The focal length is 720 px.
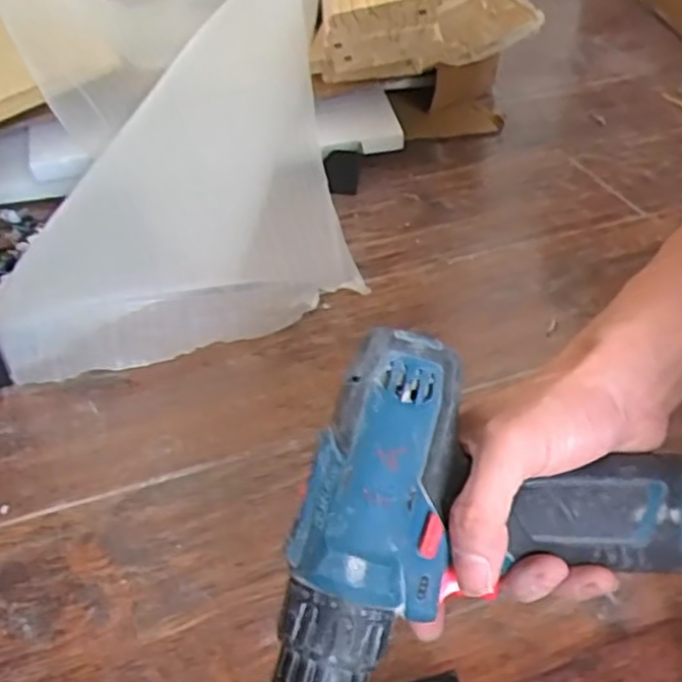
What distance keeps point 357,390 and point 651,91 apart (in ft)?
2.929

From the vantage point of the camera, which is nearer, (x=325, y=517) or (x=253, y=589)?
(x=325, y=517)

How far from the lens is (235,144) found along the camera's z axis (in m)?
0.730

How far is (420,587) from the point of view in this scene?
0.977 ft

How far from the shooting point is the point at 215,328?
0.606m

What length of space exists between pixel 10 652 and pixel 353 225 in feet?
1.628

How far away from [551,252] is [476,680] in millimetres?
443

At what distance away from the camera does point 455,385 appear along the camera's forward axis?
310 millimetres

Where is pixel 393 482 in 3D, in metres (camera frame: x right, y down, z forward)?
(0.022, 0.058, 0.295)

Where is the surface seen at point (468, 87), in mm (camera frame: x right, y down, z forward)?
(173, -344, 976)

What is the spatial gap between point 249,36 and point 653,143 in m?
0.508

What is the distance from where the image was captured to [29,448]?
1.735 feet

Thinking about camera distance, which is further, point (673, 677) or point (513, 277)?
point (513, 277)

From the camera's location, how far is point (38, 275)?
619mm

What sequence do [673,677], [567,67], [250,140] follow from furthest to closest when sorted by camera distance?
[567,67]
[250,140]
[673,677]

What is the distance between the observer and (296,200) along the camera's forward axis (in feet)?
2.325

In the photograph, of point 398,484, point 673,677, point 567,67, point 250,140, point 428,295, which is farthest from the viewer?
point 567,67

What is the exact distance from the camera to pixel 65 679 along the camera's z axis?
15.96 inches

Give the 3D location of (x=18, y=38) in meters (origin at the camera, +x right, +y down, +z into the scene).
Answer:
(-0.301, -0.283, 0.673)

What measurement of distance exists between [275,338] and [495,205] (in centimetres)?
31.6

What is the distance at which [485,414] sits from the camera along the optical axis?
319 mm

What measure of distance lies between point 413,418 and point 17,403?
0.384 metres

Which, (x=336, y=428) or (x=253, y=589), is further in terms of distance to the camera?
(x=253, y=589)
